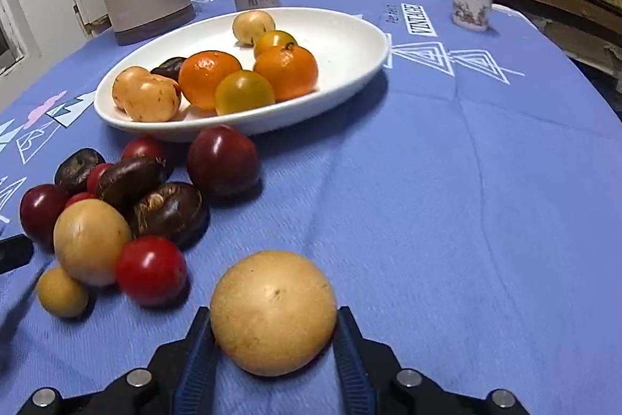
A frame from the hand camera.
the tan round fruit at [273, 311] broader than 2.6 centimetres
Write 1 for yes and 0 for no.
1

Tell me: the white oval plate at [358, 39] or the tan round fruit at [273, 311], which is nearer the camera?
tan round fruit

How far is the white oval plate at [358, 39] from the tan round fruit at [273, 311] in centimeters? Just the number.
27.1

